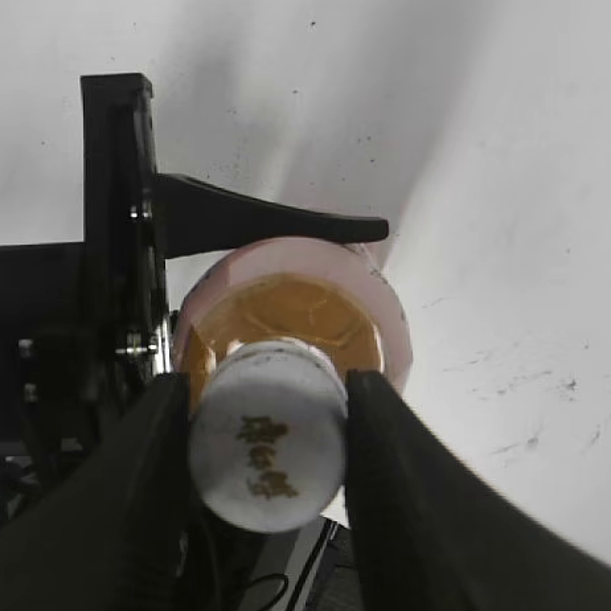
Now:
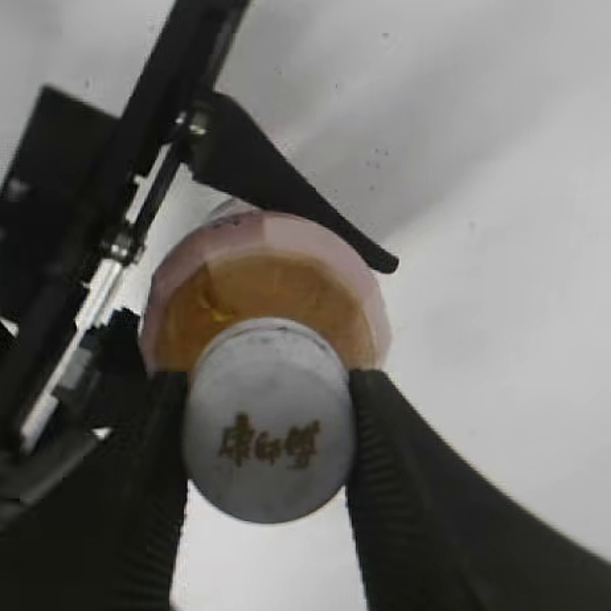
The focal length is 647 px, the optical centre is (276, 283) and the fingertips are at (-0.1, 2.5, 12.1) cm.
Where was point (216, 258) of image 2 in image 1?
[197, 318]
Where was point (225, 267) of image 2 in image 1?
[205, 322]
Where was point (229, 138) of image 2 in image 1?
[177, 209]
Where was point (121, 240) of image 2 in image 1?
[132, 340]
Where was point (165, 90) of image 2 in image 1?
[110, 197]
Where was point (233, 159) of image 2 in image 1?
[191, 223]
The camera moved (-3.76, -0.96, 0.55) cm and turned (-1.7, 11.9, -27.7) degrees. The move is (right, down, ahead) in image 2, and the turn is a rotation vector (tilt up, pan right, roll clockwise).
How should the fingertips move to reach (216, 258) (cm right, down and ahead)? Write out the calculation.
In image 1: (197, 318)
Lens distortion: small
Corrected for the turn = (197, 318) rotated by (1.7, -11.9, 27.7) degrees = (57, 225)
Shift in x = 57 - 216 = -159 px
Pixels from centre = 57 - 276 = -219 px
Depth = (focal length * move right - pixels from centre * move ahead) / shift = (647 * (-3.76) - (-219) * 0.55) / (-159) = (-2432.72 - (-120.45)) / (-159) = -2312.27 / (-159) = 14.5 cm
Right of the camera = (x - centre x) * depth / focal length = (216 - 276) * 14.5 / 647 = -1.3 cm
Down from the camera = (y - centre y) * depth / focal length = (258 - 283) * 14.5 / 647 = -0.6 cm
Offset = (right, down, depth) - fingertips = (-1.3, -0.6, 14.5) - (-0.1, 2.5, 12.1) = (-1.2, -3.1, 2.4) cm
Is that point where the fingertips would close? no
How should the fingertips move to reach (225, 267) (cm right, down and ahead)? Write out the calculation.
In image 1: (205, 322)
Lens distortion: small
Corrected for the turn = (205, 322) rotated by (1.7, -11.9, 27.7) degrees = (63, 233)
Shift in x = 63 - 225 = -162 px
Pixels from centre = 63 - 276 = -213 px
Depth = (focal length * move right - pixels from centre * move ahead) / shift = (647 * (-3.76) - (-213) * 0.55) / (-162) = (-2432.72 - (-117.15)) / (-162) = -2315.57 / (-162) = 14.3 cm
Right of the camera = (x - centre x) * depth / focal length = (225 - 276) * 14.3 / 647 = -1.1 cm
Down from the camera = (y - centre y) * depth / focal length = (267 - 283) * 14.3 / 647 = -0.4 cm
Offset = (right, down, depth) - fingertips = (-1.1, -0.4, 14.3) - (-0.1, 2.5, 12.1) = (-1.0, -2.9, 2.2) cm
Is that point where the fingertips would close? no
